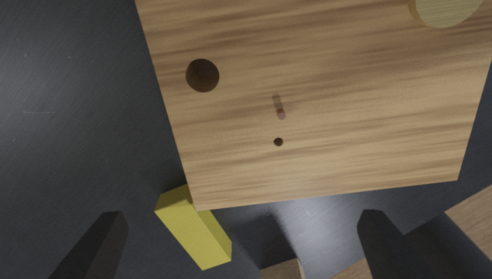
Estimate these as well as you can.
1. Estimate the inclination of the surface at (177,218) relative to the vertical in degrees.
~90°
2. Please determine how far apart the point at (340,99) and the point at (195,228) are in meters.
~0.166 m
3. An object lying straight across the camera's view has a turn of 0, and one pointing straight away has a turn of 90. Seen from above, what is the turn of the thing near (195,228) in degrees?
~65°
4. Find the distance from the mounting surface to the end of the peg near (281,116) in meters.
~0.007 m
